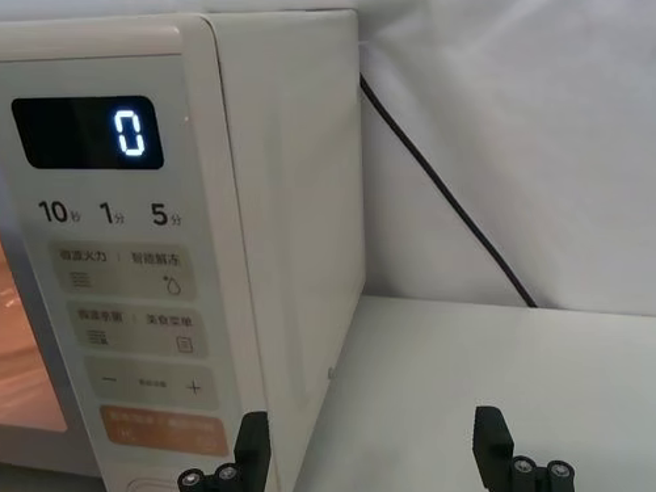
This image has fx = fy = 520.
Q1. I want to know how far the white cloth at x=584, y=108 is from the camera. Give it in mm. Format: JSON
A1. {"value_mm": 381}

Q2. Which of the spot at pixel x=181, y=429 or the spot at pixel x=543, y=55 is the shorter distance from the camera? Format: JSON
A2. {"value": "spot at pixel x=181, y=429"}

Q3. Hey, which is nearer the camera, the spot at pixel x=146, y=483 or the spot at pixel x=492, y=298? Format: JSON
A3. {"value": "spot at pixel x=146, y=483"}

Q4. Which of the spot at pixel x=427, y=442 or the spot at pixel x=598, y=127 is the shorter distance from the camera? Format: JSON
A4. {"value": "spot at pixel x=427, y=442"}

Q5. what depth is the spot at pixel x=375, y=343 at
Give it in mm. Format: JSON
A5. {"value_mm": 434}

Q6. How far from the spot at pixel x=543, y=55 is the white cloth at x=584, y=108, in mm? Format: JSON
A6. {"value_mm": 50}

